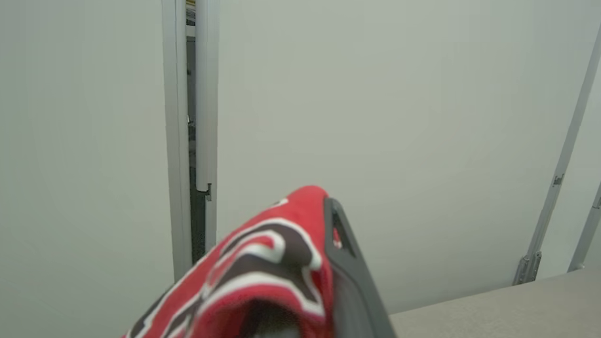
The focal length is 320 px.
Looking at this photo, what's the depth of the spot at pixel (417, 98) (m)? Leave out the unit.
0.660
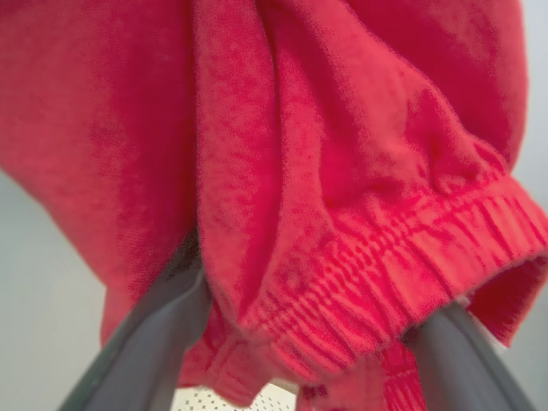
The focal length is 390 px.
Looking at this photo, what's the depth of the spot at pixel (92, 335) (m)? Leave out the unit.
0.720
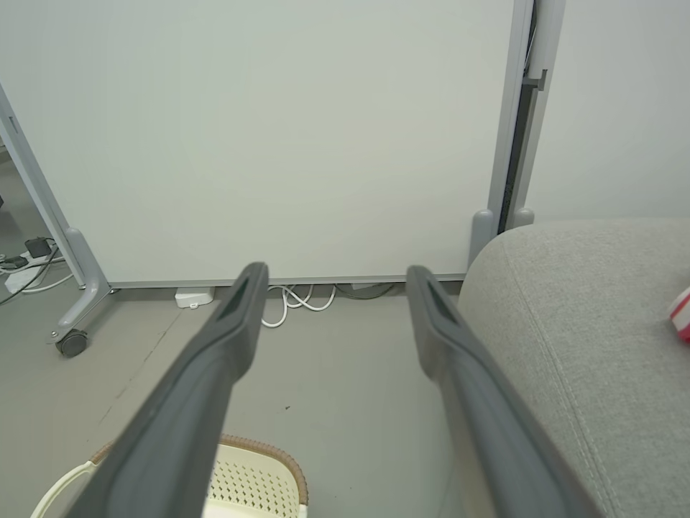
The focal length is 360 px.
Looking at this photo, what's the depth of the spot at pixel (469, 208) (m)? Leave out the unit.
0.722
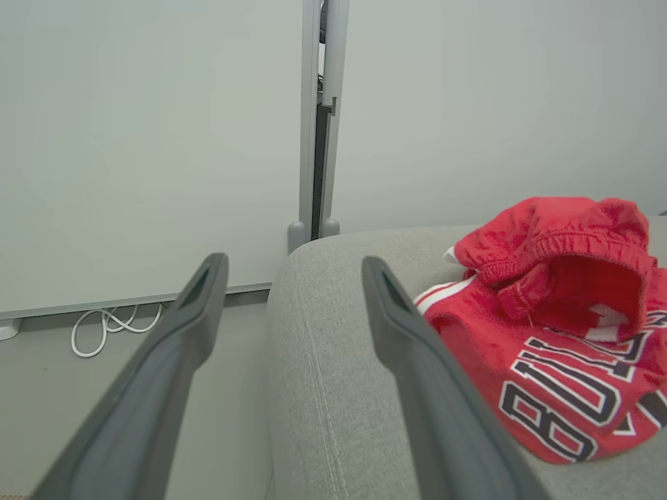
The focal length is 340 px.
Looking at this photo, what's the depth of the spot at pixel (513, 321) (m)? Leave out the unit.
0.256
